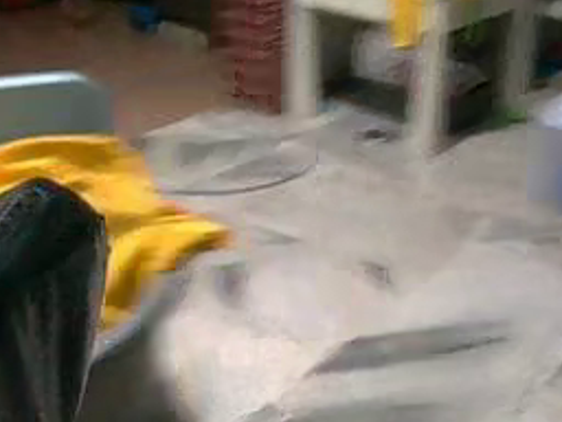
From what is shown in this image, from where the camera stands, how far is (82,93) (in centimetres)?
78.5

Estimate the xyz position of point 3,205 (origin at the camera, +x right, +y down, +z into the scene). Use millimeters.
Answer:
(-31, -1, 100)

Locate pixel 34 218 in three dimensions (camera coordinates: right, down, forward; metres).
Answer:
(-0.025, 0.001, 0.092)

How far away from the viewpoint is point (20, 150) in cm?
59.4

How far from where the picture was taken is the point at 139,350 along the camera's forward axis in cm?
52.1

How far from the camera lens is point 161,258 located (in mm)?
572

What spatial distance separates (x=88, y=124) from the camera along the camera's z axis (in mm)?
791

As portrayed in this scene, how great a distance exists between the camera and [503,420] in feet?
4.04

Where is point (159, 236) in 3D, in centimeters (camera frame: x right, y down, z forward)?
(-8.0, 1.7, 58.7)

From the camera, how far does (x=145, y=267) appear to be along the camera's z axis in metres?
0.57

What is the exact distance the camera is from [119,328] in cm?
51.0

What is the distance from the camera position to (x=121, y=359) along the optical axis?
1.662 ft
